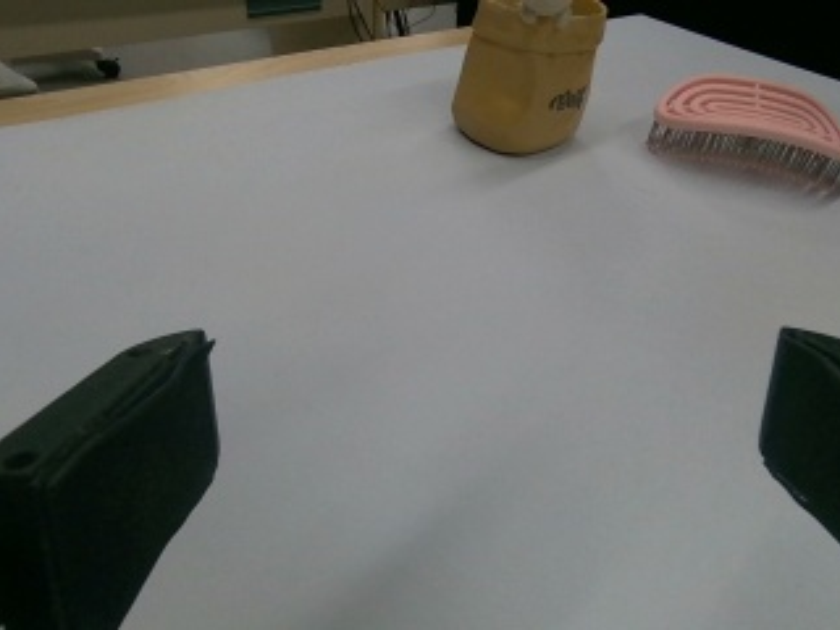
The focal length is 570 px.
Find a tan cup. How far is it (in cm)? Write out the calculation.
Location: (523, 90)
Opposite edges: (464, 55), (589, 86)
Apparent size = √((589 - 464)² + (86 - 55)²) = 129 px
Actual size ≈ 7.6 cm
Depth = focal length × actual size / apparent size = 570 × 7.6 / 129 = 33.6 cm
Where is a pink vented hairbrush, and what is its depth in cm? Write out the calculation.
Location: (738, 122)
Opposite edges: (811, 184), (827, 112)
Apparent size = √((827 - 811)² + (184 - 112)²) = 74 px
Actual size ≈ 4.4 cm
Depth = focal length × actual size / apparent size = 570 × 4.4 / 74 = 33.9 cm
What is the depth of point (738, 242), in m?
0.294
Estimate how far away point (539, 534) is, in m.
0.164
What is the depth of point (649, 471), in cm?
18.3
